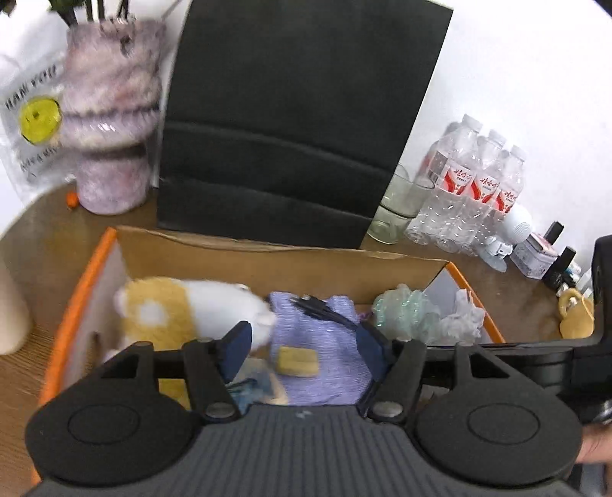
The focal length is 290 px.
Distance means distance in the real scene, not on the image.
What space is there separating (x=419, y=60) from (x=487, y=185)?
0.834ft

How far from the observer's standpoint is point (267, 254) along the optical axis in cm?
23.1

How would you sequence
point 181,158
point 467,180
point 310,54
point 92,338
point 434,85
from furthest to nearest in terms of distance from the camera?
point 467,180 → point 434,85 → point 181,158 → point 310,54 → point 92,338

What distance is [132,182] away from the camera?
0.978 feet

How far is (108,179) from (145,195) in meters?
0.067

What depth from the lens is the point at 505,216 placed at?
1.379 feet

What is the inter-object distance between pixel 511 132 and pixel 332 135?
0.355m

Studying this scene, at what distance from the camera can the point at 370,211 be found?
0.322 m

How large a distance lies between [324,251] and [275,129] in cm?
13.2

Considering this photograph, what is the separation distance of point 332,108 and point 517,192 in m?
0.371

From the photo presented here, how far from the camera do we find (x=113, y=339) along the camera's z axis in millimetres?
168

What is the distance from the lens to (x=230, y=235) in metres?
0.328

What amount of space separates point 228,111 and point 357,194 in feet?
0.537

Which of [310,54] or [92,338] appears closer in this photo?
[92,338]

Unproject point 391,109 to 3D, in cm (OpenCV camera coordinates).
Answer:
(8.4, -14.5, 24.7)

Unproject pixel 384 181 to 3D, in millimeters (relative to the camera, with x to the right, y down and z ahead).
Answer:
(85, -82, 295)

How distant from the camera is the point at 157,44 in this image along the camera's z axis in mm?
207

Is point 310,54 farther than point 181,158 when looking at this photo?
No

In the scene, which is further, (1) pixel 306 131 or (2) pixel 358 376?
(1) pixel 306 131

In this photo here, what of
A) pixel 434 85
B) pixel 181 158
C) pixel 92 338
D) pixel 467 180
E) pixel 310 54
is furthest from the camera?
pixel 467 180

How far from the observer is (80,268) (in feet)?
0.743

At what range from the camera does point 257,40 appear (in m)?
0.206

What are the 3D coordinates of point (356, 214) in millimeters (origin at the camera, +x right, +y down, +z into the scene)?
(58, -48, 324)
